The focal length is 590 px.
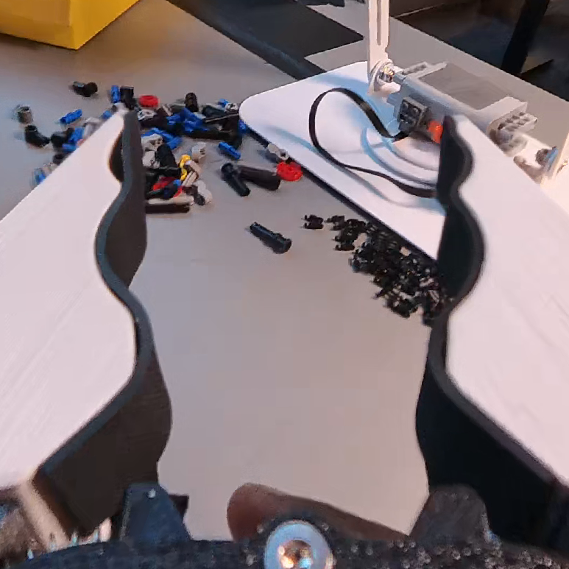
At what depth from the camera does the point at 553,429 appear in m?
0.07

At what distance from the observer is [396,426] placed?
0.25 meters

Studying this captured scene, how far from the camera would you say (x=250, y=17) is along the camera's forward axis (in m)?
0.51

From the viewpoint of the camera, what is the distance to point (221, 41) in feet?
1.51

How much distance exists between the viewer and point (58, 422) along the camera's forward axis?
0.07m

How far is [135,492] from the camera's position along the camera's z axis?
6.6 cm

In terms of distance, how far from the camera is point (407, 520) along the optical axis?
0.731 ft
